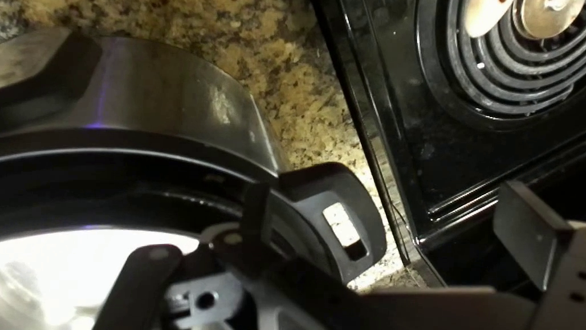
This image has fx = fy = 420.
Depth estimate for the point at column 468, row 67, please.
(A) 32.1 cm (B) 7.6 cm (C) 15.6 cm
(A)
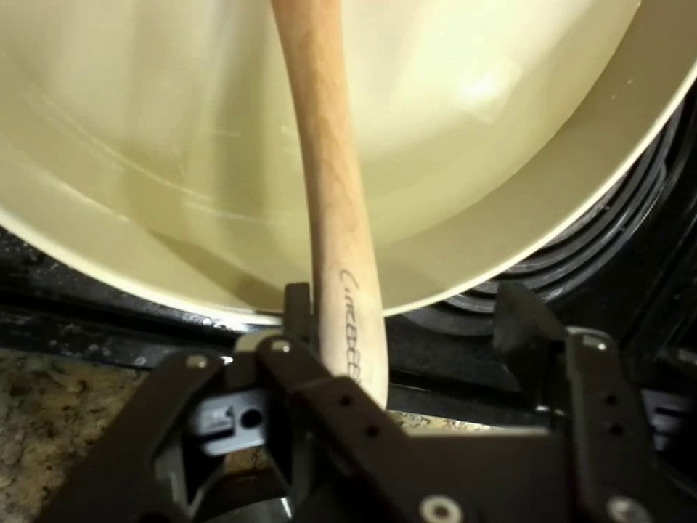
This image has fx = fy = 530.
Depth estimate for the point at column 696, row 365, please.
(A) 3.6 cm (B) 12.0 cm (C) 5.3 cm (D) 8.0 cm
(B)
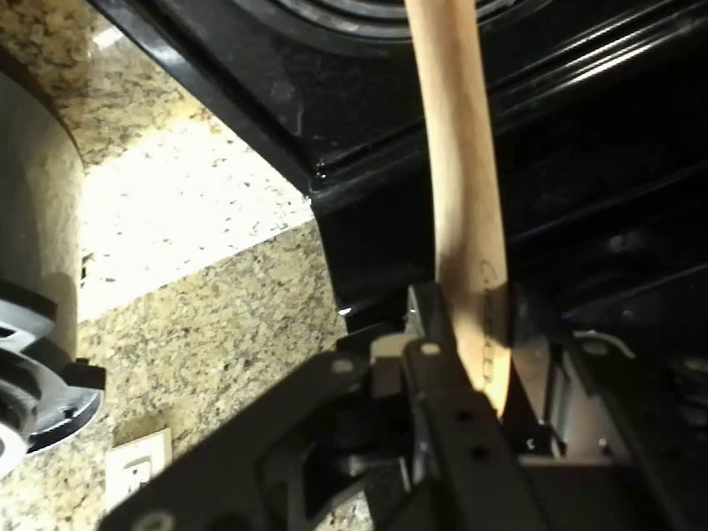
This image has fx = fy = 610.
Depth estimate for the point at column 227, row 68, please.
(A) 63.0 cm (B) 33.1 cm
(B)
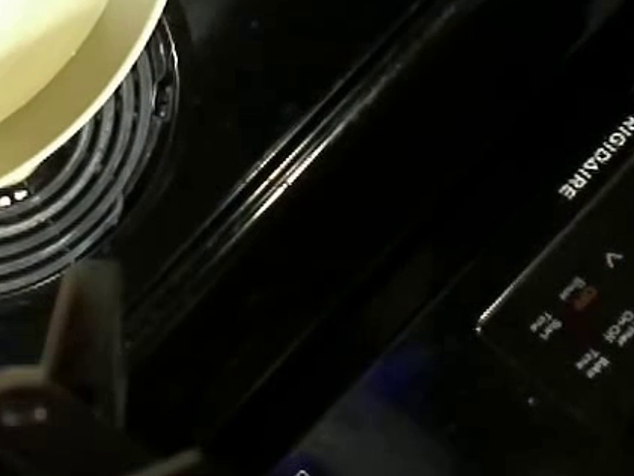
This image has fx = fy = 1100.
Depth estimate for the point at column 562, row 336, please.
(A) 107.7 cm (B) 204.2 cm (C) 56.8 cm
(C)
